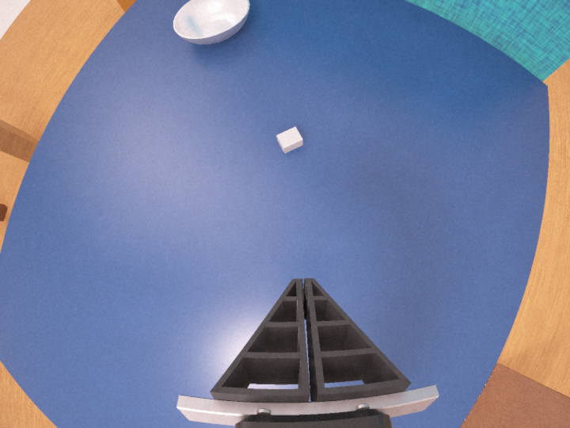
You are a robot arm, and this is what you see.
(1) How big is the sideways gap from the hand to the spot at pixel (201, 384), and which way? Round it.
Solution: 14 cm to the left
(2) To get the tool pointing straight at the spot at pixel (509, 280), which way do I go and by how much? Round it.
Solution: 38 cm to the right, 17 cm down
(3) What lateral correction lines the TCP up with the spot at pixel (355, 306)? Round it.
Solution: 9 cm to the right
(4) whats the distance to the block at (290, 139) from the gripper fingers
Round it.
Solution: Approx. 29 cm
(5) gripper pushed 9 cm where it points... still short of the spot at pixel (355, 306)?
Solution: Yes
